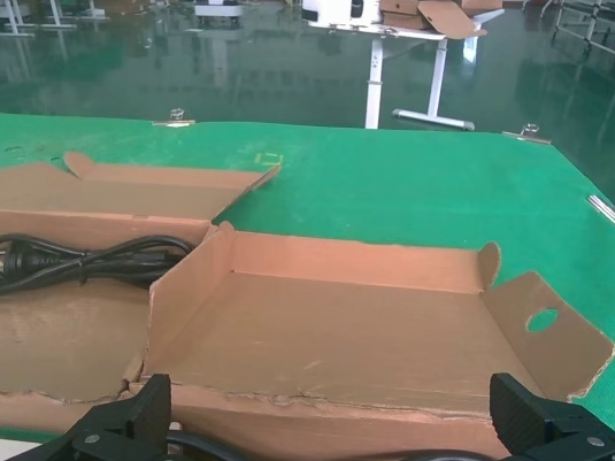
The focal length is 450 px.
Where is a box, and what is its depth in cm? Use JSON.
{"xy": [308, 352], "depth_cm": 30.5}
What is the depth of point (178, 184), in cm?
58.0
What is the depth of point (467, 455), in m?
0.236
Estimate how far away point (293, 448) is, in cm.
24.9
